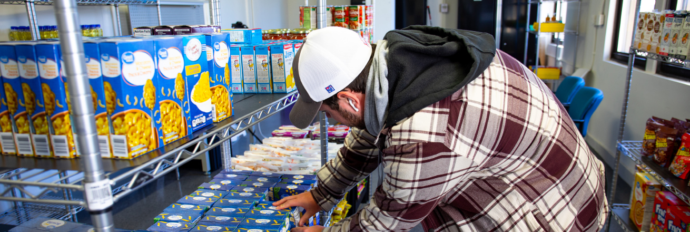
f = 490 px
### What's the camera depth reading for the gray cap brim, in cm? Spell it out.
one hundred nineteen centimetres

### How long is it, the gray cap brim, in cm? Spell it out.
nineteen centimetres

